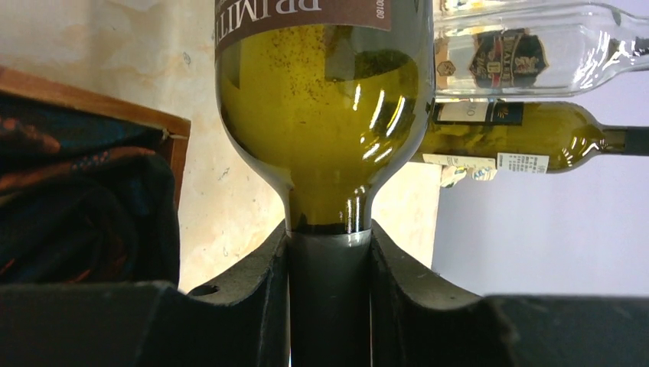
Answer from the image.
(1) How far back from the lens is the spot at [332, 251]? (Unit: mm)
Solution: 101
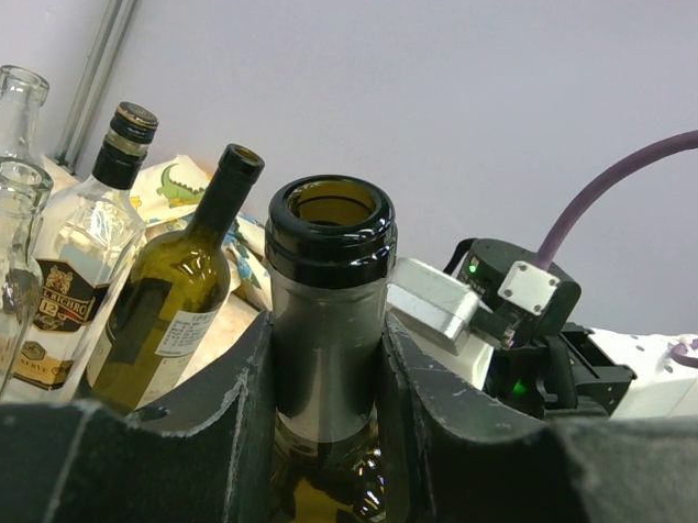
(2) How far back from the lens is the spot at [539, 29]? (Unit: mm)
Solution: 619
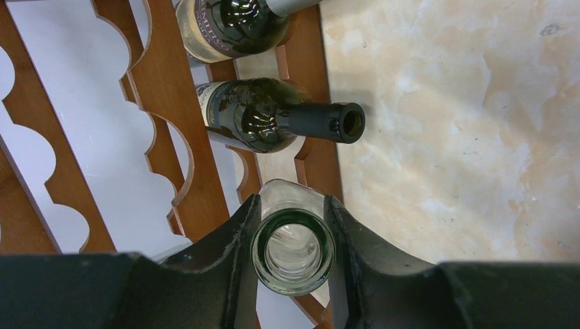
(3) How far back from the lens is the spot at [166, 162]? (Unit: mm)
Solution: 400
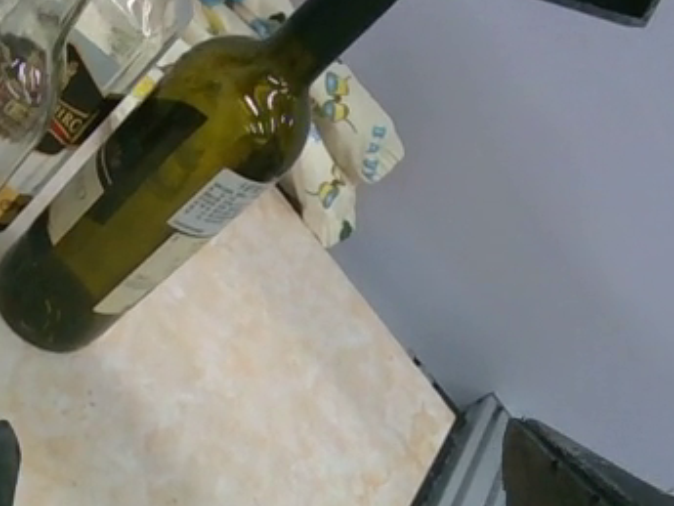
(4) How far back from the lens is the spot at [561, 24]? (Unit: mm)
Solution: 732
